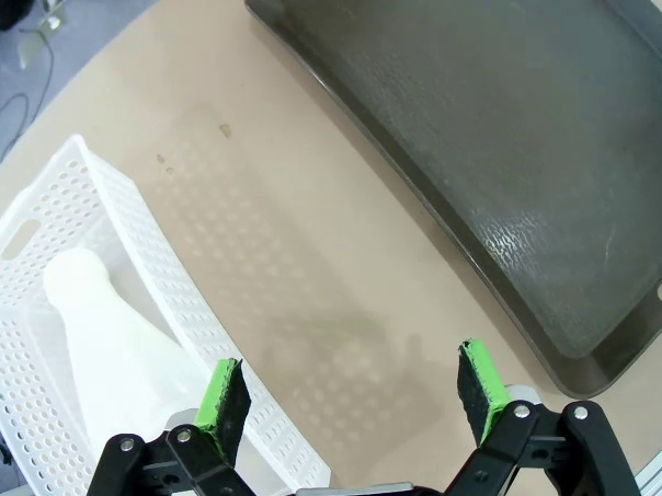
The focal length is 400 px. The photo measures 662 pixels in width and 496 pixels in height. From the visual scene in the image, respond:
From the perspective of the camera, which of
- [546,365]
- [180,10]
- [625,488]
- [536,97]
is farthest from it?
[180,10]

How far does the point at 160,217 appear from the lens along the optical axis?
28.1 cm

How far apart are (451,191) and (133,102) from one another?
0.273m

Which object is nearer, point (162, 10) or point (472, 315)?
point (472, 315)

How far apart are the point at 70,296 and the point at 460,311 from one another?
0.261 metres

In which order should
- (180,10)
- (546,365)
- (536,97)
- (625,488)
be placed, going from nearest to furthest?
(625,488)
(546,365)
(536,97)
(180,10)

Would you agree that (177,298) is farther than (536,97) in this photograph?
No

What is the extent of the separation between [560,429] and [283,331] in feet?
0.627

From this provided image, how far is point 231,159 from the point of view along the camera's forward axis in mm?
278

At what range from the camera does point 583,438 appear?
0.080m

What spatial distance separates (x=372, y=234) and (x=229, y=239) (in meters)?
0.098

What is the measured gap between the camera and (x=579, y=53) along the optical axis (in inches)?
9.59

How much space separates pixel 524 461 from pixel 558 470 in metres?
0.012

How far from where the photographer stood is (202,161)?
28.2cm

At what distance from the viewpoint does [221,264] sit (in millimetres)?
268

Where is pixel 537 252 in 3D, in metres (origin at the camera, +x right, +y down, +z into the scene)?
(0.134, 0.003, 0.233)

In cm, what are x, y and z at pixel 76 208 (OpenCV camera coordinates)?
(-20.0, -3.1, 26.7)

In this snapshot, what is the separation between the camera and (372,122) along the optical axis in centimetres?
25.7

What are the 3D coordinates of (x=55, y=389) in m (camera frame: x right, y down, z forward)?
(-0.249, 0.127, 0.281)

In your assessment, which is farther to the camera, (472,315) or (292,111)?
(292,111)

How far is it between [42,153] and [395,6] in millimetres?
358

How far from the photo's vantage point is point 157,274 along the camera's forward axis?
21.3cm

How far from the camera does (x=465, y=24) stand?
26.0 centimetres
